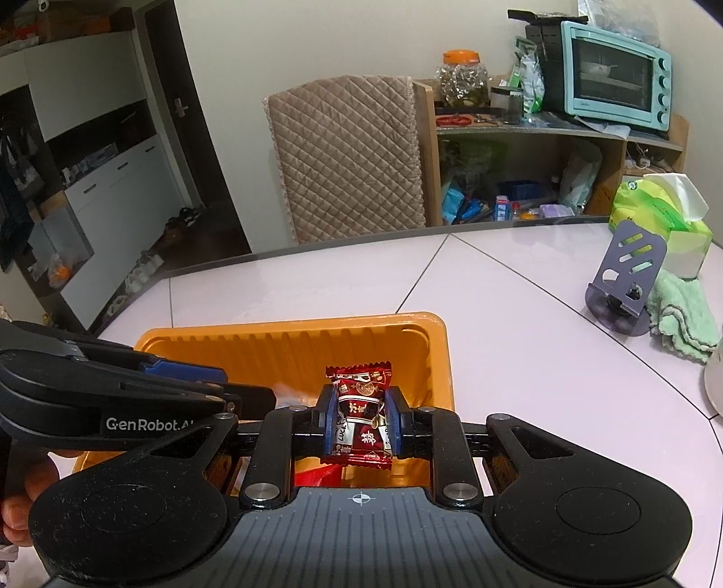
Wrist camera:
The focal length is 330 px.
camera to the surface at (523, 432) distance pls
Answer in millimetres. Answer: about 80 millimetres
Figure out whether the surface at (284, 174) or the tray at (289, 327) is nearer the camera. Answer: the tray at (289, 327)
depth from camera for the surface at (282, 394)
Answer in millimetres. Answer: about 281 millimetres
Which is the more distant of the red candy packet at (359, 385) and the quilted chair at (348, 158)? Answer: the quilted chair
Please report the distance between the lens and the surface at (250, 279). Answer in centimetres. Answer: about 44.0 centimetres
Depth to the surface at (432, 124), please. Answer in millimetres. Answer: about 703 millimetres
